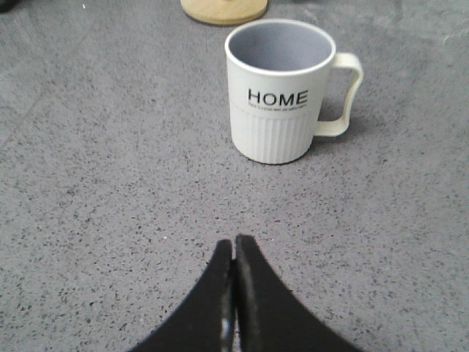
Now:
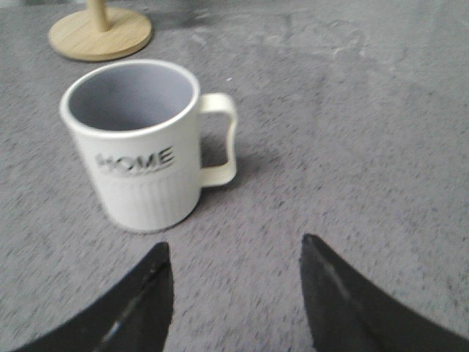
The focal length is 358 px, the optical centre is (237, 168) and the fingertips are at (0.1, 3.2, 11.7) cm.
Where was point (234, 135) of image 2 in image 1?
[355, 91]
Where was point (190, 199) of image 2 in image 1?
[306, 143]
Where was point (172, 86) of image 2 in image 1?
[308, 44]
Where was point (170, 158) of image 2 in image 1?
[304, 100]
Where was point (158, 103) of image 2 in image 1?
[290, 59]
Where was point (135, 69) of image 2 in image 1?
[279, 27]
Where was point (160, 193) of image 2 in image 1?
[287, 131]
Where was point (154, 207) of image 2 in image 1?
[279, 142]
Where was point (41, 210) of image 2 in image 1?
[181, 135]
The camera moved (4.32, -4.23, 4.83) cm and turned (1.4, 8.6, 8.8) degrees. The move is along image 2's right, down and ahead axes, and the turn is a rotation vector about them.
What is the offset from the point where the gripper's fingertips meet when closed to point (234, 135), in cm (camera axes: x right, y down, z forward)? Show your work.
Same point in image 1: (355, 91)
Lens distortion: small
With the camera's turn undone = (355, 91) rotated by (-1.4, -8.6, -8.8) degrees = (286, 90)
Disparity in x = 286 − 234 = 52 px
Pixels from centre = 286 − 237 = 49 px
Depth = (focal length × move right − pixels from centre × move ahead) / disparity = (358 × 4.32 − 49 × 4.83) / 52 = (1546.56 − 236.67) / 52 = 1309.89 / 52 = 25.2 cm
Right of the camera = (x − centre x) × depth / focal length = (234 − 237) × 25.2 / 358 = -0.2 cm
Down from the camera = (y − centre y) × depth / focal length = (135 − 168) × 25.2 / 358 = -2.3 cm
From the fingertips = (right, down, depth) − fingertips = (-0.2, -2.3, 25.2) − (0.1, 3.2, 11.7) = (-0.3, -5.5, 13.5) cm
Between the fingers? no
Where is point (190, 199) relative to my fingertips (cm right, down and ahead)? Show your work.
Same point in image 1: (306, 143)
Lens distortion: small
With the camera's turn undone = (306, 143) rotated by (-1.4, -8.6, -8.8) degrees = (248, 146)
Disparity in x = 248 − 190 = 58 px
Pixels from centre = 248 − 237 = 11 px
Depth = (focal length × move right − pixels from centre × move ahead) / disparity = (358 × 4.32 − 11 × 4.83) / 58 = (1546.56 − 53.13) / 58 = 1493.43 / 58 = 25.7 cm
Right of the camera = (x − centre x) × depth / focal length = (190 − 237) × 25.7 / 358 = -3.4 cm
Down from the camera = (y − centre y) × depth / focal length = (199 − 168) × 25.7 / 358 = 2.2 cm
From the fingertips = (right, down, depth) − fingertips = (-3.4, 2.2, 25.7) − (0.1, 3.2, 11.7) = (-3.5, -1.0, 14.0) cm
Between the fingers? no
